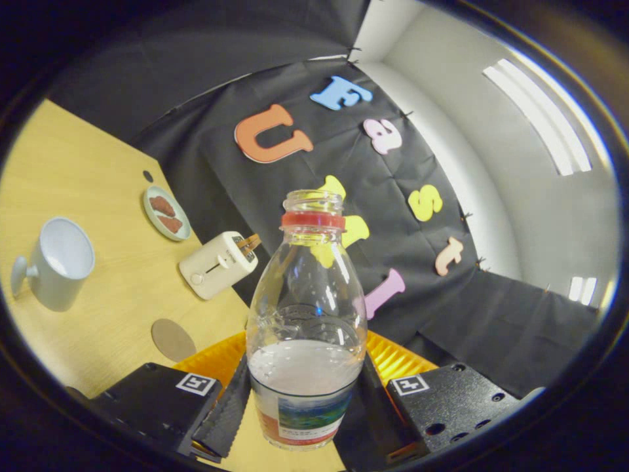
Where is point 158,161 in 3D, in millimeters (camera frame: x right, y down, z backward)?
(-694, -395, -721)

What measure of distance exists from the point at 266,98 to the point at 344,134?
17.68 inches

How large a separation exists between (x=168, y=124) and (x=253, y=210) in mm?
659

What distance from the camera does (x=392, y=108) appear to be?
1.068m

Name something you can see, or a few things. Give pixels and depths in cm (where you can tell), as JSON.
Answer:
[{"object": "wooden table", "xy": [76, 164]}, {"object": "coaster", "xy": [173, 339], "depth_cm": 26.8}, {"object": "small cream toaster", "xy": [217, 264], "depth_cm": 46.0}, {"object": "cup", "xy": [56, 262]}, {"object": "bottle", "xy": [306, 328], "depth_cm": 8.3}, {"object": "small plate", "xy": [166, 213], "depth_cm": 55.2}]

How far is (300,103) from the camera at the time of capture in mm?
900

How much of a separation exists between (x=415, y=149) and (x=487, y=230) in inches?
40.28

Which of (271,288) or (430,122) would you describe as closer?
(271,288)

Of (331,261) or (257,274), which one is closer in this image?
(331,261)

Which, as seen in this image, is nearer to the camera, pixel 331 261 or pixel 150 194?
pixel 331 261

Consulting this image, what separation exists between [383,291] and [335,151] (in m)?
0.819

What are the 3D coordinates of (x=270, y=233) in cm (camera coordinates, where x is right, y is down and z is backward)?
(-17.7, -1.1, -85.0)

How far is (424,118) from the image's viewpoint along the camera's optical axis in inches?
47.94

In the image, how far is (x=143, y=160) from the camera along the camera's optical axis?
2.026ft

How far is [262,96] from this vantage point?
820mm

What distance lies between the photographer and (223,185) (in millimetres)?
794

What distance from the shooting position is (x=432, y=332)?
975 millimetres

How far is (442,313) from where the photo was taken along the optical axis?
105.2cm
